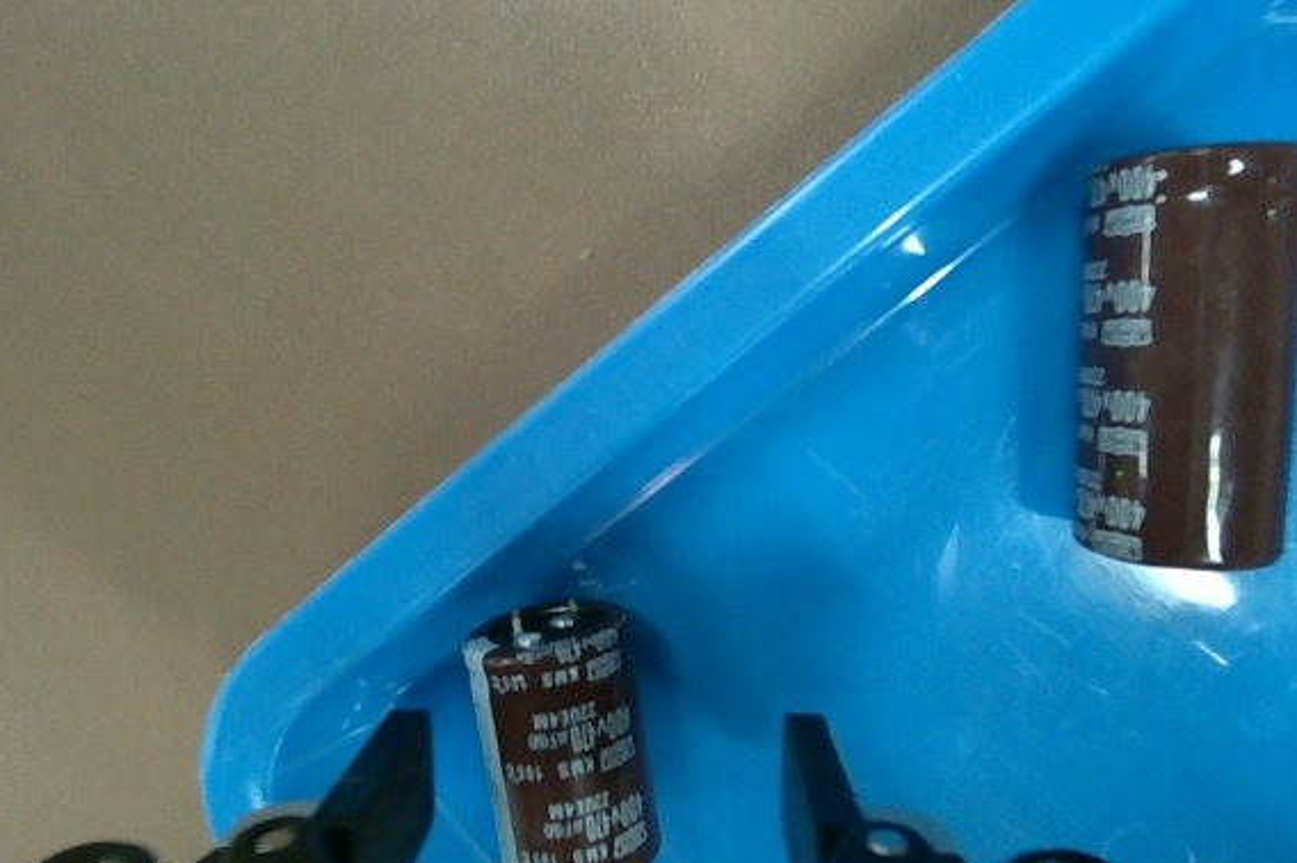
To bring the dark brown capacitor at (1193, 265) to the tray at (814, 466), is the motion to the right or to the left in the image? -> Left.
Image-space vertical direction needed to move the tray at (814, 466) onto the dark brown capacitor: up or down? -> Up.
